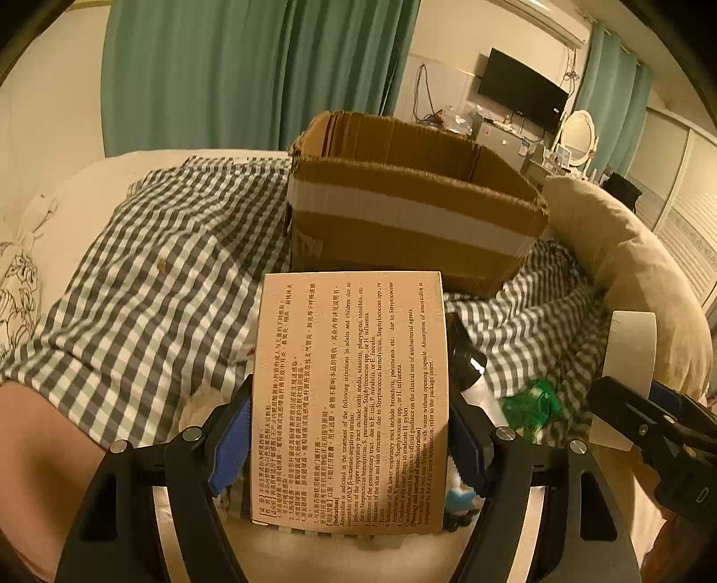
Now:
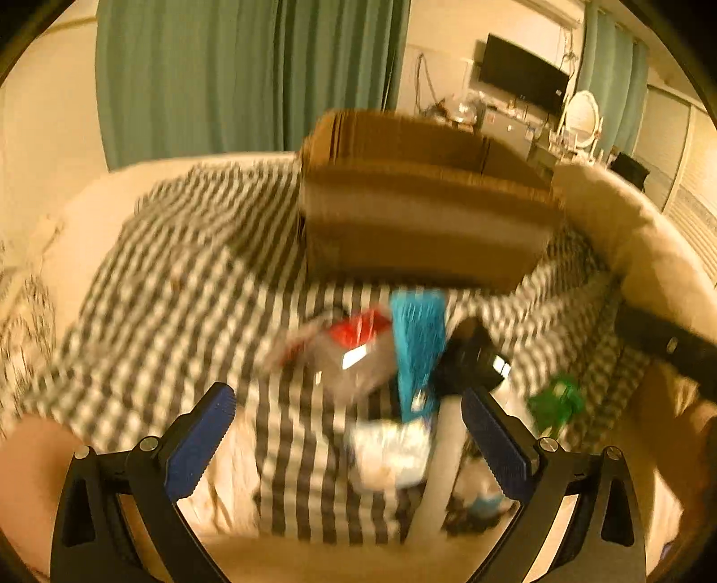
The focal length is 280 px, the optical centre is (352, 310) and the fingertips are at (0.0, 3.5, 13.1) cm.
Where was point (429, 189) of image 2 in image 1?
[417, 191]
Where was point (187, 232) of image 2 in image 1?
[177, 219]
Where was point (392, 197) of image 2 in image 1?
[379, 196]
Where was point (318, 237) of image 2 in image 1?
[303, 230]
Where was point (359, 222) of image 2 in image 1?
[344, 217]
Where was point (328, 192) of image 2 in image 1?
[316, 188]
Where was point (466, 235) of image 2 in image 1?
[449, 237]
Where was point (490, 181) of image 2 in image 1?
[476, 186]
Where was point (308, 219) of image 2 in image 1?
[295, 211]
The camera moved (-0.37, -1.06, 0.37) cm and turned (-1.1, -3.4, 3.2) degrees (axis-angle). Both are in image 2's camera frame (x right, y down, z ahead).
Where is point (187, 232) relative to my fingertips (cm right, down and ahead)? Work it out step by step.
In image 1: (177, 219)
Lens distortion: too large to triangulate
Estimated depth: about 26.3 cm
Right of the camera: about -18.4 cm
Down from the camera: about -8.6 cm
Offset = (right, down, depth) - fingertips = (-18.4, -8.6, 26.3) - (0.0, 3.5, 13.1) = (-18.4, -12.1, 13.2) cm
Between the fingers? no
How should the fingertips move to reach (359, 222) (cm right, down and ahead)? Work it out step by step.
In image 1: (344, 217)
Lens distortion: small
Without the rotation = (344, 217) rotated by (1.1, 3.4, -3.2) degrees = (355, 211)
Shift in y = 211 - 222 = -11 px
Pixels from centre = 211 - 310 = -99 px
Depth = (focal length * move down - pixels from centre * move ahead) / shift = (280 * (-1.06) - (-99) * 0.37) / (-11) = (-296.8 - (-36.63)) / (-11) = -260.17 / (-11) = 23.7 cm
Right of the camera: about 0.6 cm
Down from the camera: about -7.7 cm
Offset = (right, down, depth) - fingertips = (0.6, -7.7, 23.7) - (0.0, 3.5, 13.1) = (0.6, -11.2, 10.6) cm
Between the fingers? no
